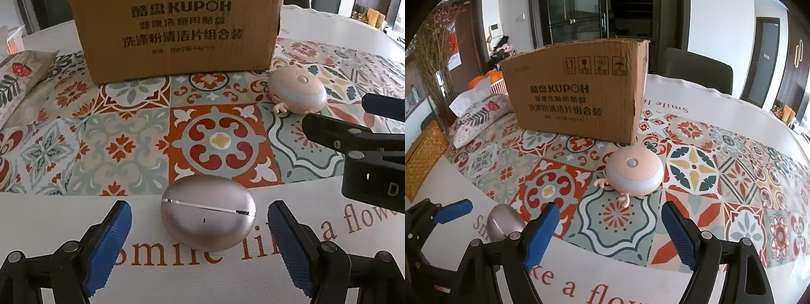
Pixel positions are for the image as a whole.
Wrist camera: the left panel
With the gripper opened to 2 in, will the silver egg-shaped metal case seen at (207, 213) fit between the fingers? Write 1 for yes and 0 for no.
0
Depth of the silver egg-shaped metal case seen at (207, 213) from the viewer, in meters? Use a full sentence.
Looking through the camera, the silver egg-shaped metal case seen at (207, 213) is about 0.126 m away.
